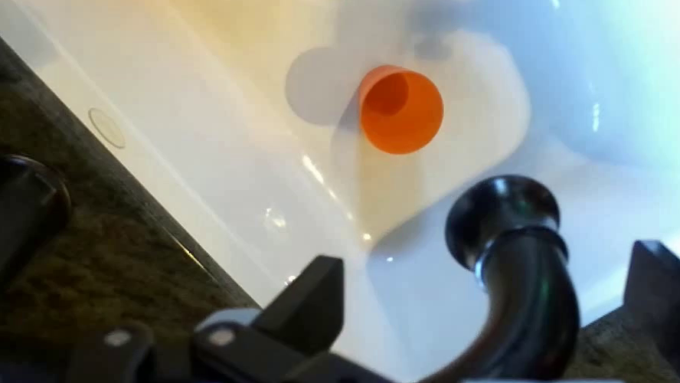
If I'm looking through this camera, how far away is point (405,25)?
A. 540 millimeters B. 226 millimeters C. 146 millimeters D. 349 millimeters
A.

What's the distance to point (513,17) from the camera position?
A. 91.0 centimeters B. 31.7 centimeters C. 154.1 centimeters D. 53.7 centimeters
D.

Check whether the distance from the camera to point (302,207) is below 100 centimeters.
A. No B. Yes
B.

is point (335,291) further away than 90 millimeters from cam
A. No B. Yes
B.

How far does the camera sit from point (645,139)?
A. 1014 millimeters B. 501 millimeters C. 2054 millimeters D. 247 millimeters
B.

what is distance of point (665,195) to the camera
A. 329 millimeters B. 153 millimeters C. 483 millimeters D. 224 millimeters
C.

